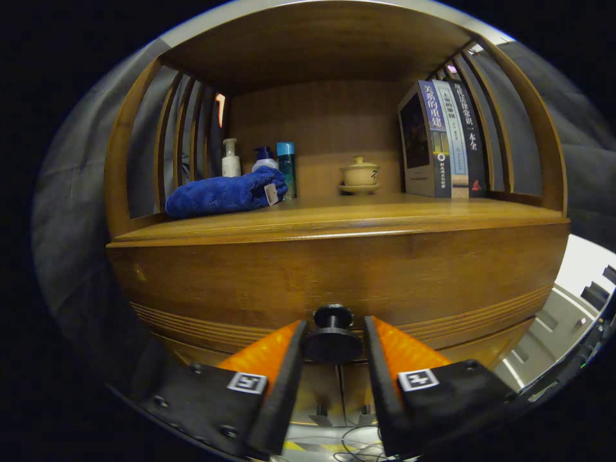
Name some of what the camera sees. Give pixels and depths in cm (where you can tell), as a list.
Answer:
- folded blue towel (223, 192): 29.2 cm
- blue-capped bottle (264, 157): 48.8 cm
- black round knob (332, 345)
- white pump bottle (230, 158): 50.2 cm
- lidded tea cup (359, 174): 42.1 cm
- wooden countertop (367, 215)

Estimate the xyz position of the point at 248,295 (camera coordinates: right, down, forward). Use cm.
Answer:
(-5.1, 6.1, 16.4)

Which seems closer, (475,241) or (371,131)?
(475,241)

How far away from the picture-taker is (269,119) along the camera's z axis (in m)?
0.516

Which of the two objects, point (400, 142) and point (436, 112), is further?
point (400, 142)

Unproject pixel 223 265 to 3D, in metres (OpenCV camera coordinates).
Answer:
(-0.071, 0.032, 0.164)

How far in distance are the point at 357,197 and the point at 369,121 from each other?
0.289 metres

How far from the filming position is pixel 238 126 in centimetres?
53.1

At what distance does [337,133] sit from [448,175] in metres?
0.330

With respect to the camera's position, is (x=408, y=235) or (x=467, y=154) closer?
(x=408, y=235)

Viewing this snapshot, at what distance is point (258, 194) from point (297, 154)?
27.4 cm

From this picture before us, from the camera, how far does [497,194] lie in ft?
0.810

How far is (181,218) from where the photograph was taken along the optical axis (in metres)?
0.320

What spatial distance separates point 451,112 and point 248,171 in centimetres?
52.2

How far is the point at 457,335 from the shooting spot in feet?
0.454

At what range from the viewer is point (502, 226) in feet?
0.410

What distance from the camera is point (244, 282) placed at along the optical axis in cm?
16.3

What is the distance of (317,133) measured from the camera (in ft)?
1.674
